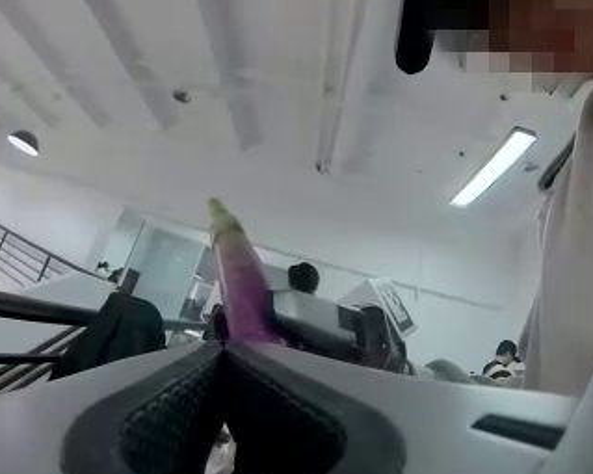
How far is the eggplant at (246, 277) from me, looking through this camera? The camera is 20.5 centimeters from the eggplant at (246, 277).
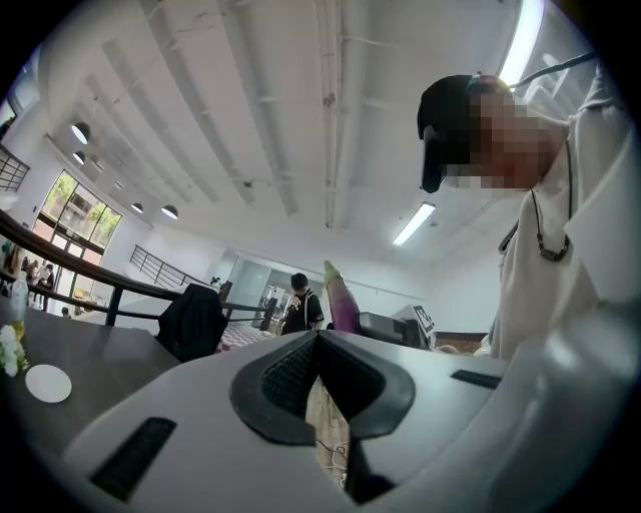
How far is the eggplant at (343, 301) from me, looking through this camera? The camera is 20.6 centimeters from the eggplant at (343, 301).
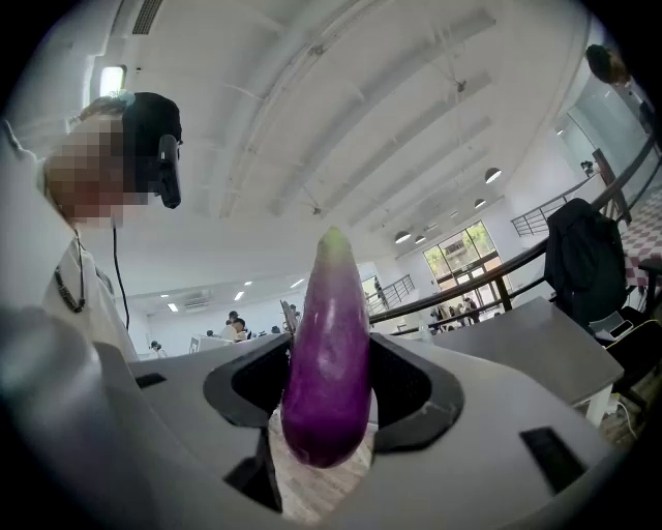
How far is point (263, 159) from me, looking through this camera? The camera is 214.4 centimeters from point (263, 159).
